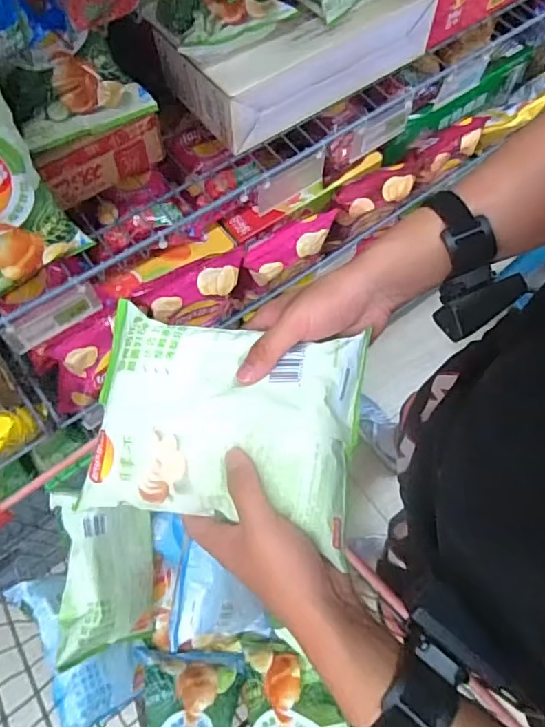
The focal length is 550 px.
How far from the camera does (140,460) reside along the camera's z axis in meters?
0.40

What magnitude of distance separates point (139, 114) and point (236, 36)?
0.15 m

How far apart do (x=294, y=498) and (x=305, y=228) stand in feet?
1.76

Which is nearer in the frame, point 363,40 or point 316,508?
point 316,508

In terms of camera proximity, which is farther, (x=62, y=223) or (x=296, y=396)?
(x=62, y=223)

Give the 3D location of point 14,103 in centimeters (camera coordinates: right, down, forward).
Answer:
(-29.5, -29.8, 60.5)

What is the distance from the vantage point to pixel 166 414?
1.288ft

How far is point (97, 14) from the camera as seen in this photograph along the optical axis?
1.277 feet

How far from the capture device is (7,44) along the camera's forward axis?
36.2cm

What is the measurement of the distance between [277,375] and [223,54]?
46.8 centimetres

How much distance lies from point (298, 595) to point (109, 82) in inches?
23.91

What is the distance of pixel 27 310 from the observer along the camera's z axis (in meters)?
0.54

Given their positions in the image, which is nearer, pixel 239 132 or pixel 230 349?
pixel 230 349

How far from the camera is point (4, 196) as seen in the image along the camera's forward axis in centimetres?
56.7

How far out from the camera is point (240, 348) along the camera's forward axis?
1.350 feet

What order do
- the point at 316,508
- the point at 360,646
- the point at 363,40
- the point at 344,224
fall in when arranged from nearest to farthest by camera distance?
the point at 360,646
the point at 316,508
the point at 363,40
the point at 344,224

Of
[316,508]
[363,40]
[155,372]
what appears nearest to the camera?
[316,508]

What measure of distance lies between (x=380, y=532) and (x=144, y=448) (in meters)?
0.96

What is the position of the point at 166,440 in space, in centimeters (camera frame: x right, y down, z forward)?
(-7.5, 5.3, 39.1)

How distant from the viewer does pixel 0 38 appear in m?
0.35

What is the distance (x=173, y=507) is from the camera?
405mm

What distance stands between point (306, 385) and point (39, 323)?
32.3 cm

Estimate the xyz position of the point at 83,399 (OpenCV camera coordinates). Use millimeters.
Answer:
(-278, 50, 811)
